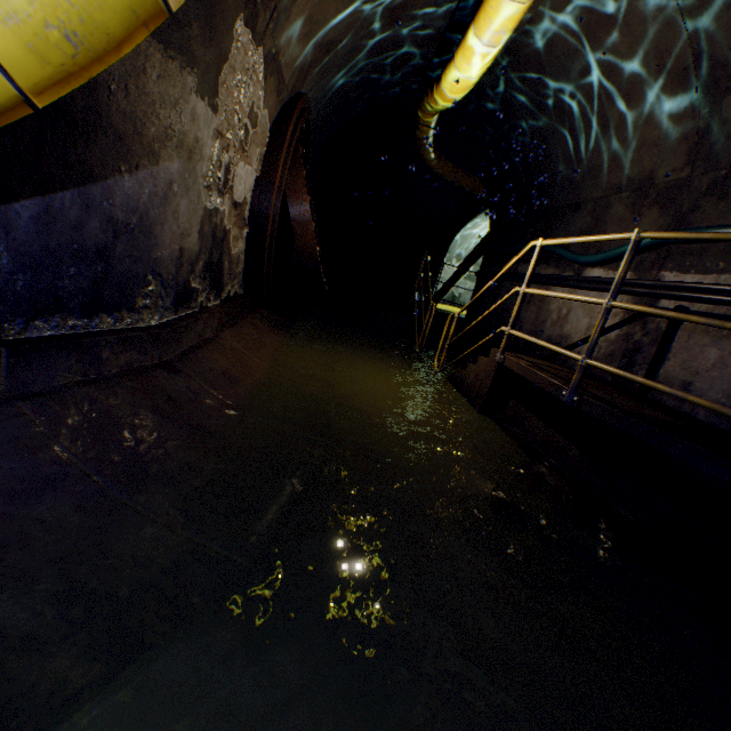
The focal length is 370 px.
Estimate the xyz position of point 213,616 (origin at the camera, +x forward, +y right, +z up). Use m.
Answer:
(1.48, -0.62, -1.02)

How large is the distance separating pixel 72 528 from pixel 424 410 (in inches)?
145

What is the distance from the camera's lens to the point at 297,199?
4.64 metres

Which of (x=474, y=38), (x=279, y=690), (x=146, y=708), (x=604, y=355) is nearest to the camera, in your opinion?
(x=146, y=708)

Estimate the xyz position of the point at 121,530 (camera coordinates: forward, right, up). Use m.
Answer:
(1.55, -1.04, -0.70)

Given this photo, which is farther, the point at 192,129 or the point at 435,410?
the point at 435,410

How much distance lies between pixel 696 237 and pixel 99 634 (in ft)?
11.7

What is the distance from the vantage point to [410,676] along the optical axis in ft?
4.78

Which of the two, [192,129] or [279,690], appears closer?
[279,690]

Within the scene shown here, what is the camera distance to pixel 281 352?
4688 mm

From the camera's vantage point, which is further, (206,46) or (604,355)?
(604,355)

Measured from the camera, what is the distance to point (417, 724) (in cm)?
130

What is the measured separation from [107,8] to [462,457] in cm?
359

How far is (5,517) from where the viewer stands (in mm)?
1397

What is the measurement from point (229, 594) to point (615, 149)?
20.2ft

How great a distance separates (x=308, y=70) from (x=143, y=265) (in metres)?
3.87

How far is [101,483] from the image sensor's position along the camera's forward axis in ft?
5.53

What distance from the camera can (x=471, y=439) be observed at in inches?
162

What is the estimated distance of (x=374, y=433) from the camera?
3568 mm

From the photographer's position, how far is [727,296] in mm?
3184

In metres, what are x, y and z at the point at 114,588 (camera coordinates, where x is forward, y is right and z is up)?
(1.34, -0.92, -0.82)

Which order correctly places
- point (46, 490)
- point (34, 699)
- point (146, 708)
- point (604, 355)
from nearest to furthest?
1. point (34, 699)
2. point (146, 708)
3. point (46, 490)
4. point (604, 355)

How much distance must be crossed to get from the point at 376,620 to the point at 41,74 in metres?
2.28
